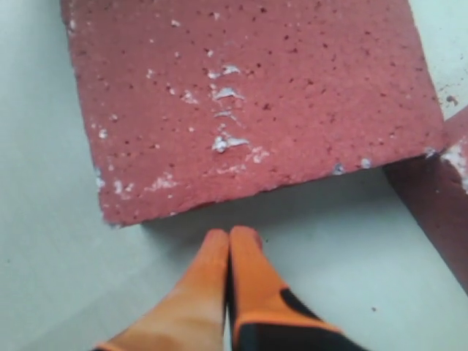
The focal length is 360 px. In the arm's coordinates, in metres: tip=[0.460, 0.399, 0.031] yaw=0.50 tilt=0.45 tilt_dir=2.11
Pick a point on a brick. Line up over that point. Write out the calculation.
Brick: at (248, 103)
Going straight down, the gripper lands at: (231, 241)
Gap right in the picture: about 0.005 m
Gap up in the picture: about 0.050 m
Picture right, in the arm's axes = (cos(yaw), sin(yaw)) = (cos(0.50), sin(0.50)) = (0.878, 0.479)
Picture up, in the arm's axes = (-sin(yaw), cos(yaw)) = (-0.479, 0.878)
Move = gap right * picture right + gap up * picture up = 0.005 * (0.878, 0.479) + 0.050 * (-0.479, 0.878) = (-0.020, 0.046) m
Target = tip + move = (0.460, 0.399) + (-0.020, 0.046) = (0.440, 0.445) m
Length of the move = sqrt((-0.020)^2 + 0.046^2) = 0.050 m
Lined up before moving (within 0.02 m)? 0.050 >= 0.02, so no
